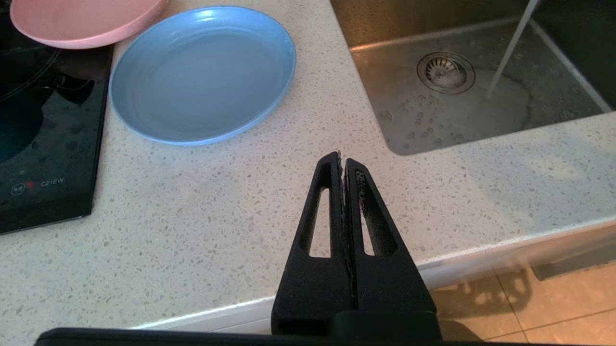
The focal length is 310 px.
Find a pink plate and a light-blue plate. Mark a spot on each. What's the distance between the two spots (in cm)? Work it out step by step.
Pink plate: at (73, 24), depth ≈ 39.0 cm
Light-blue plate: at (199, 83), depth ≈ 34.6 cm
Offset in the image plane ≈ 19.5 cm
Depth offset = 39.0 - 34.6 = 4.4 cm
Distance = sqrt(offset in the image plane^2 + depth offset^2) = sqrt(19.5^2 + 4.4^2) = 20.0 cm
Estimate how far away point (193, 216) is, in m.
0.275
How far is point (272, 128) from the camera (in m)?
0.313
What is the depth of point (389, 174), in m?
0.283
